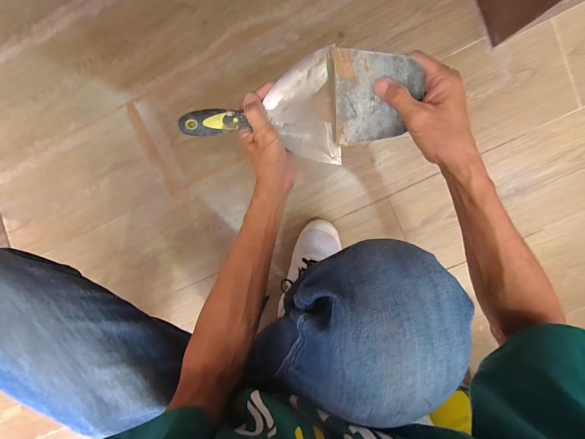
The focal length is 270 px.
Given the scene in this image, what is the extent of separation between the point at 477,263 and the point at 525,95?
0.42 metres

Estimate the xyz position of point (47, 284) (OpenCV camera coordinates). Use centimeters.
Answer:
(-28.9, 7.7, 32.4)

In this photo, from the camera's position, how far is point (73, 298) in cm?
33.3

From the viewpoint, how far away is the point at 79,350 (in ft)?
1.04

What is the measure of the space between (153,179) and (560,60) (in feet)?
2.79

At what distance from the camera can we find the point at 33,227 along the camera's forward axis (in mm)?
625

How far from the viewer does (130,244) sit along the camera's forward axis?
0.62m

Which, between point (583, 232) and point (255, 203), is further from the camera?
point (583, 232)

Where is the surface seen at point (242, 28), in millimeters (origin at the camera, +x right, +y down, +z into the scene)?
(-99, -380, 546)

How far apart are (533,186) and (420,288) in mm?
584

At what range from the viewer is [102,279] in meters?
0.63

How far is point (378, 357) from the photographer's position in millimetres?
157

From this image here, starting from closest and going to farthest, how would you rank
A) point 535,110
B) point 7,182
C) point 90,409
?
point 90,409, point 535,110, point 7,182

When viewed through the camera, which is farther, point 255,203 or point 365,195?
point 365,195

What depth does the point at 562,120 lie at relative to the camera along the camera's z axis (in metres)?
0.54

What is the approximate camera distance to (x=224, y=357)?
32.5 cm

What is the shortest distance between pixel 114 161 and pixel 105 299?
36.3 centimetres

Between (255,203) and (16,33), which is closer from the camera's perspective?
(255,203)

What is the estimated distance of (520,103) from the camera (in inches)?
21.13

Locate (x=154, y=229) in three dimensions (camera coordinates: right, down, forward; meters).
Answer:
(-0.309, 0.022, 0.614)

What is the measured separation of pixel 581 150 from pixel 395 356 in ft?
2.25

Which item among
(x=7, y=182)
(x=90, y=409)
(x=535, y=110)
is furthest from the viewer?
(x=7, y=182)

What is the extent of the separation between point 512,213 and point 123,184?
2.757 feet
